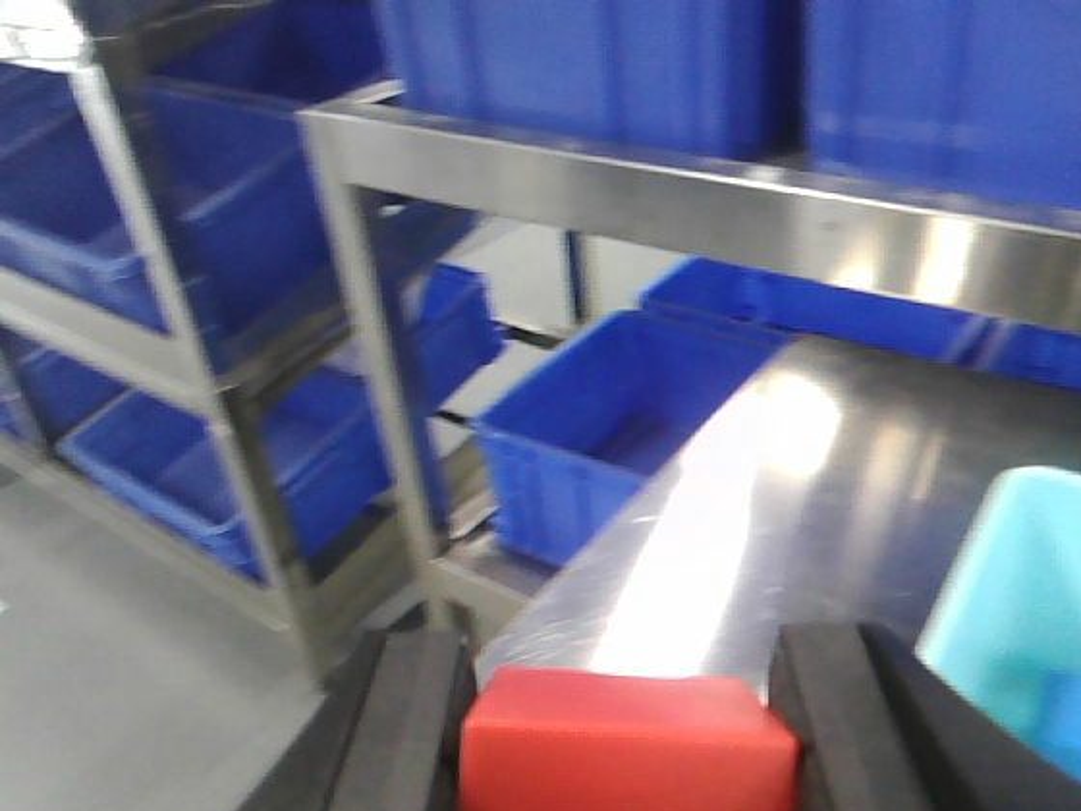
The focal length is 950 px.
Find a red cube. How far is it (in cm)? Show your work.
Position in the image: (628, 802)
Edges: (460, 796), (794, 796)
Apparent span = 794 - 460 = 334 px
True span ~ 3.3 cm
Distance from the camera = focal length * true span / apparent span = 950 * 3.3 / 334 = 9.4 cm
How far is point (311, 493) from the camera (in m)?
1.366
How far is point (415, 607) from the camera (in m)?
1.542
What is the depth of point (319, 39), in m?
1.657
